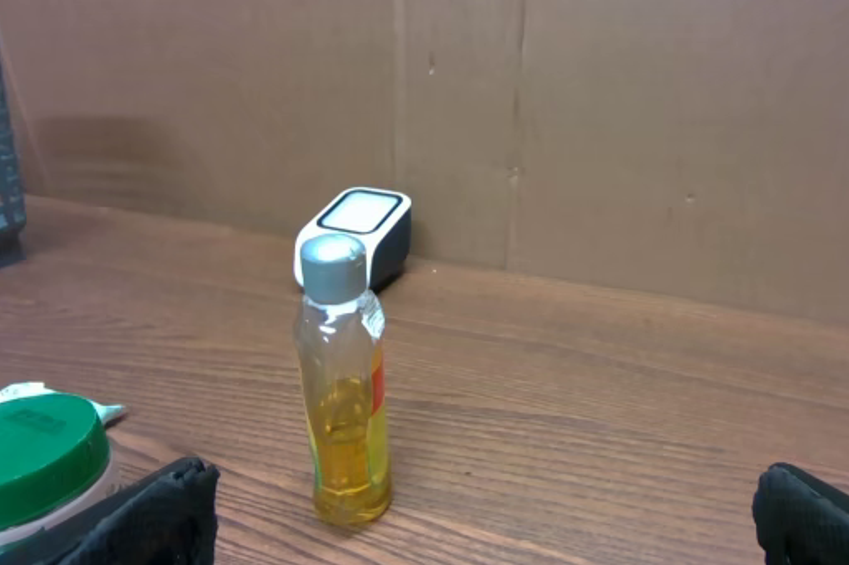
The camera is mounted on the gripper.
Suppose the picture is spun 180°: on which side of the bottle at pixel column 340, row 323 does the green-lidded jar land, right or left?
Right
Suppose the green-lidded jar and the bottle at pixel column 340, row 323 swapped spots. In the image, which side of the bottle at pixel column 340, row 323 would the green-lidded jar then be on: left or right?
Right
